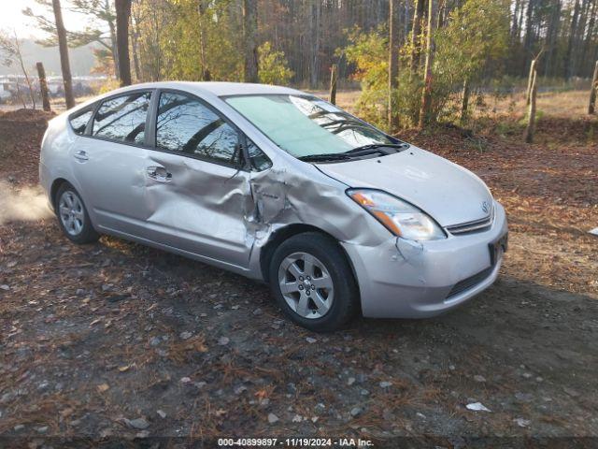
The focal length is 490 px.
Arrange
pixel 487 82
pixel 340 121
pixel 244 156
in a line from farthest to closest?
pixel 487 82, pixel 340 121, pixel 244 156

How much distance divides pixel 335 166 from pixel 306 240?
569 millimetres

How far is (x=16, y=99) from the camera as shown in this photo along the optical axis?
29.2 m

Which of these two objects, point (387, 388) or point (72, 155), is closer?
point (387, 388)

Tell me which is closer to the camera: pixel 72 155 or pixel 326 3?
pixel 72 155

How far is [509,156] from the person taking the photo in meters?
10.3

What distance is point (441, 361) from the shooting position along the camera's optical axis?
3111 millimetres

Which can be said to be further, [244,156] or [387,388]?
[244,156]

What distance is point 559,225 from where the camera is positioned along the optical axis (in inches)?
227

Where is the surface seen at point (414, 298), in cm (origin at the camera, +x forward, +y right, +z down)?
(303, 72, 46)

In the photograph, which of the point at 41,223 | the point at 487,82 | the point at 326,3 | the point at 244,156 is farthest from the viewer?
the point at 326,3

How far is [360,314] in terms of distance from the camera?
356 centimetres

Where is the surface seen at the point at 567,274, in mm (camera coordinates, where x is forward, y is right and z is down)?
(4398, 2432, 453)

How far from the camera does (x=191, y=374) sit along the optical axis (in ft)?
9.85

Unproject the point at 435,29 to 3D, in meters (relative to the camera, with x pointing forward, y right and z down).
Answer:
(11.59, 3.26, -4.65)

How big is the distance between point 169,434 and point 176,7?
55.5ft

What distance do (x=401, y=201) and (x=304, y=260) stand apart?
76 cm

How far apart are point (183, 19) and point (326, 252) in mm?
15643

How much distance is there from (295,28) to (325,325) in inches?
2024

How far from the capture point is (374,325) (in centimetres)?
353

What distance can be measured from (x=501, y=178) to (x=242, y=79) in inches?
485

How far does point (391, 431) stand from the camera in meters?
2.51

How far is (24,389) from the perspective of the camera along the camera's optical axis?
9.43ft
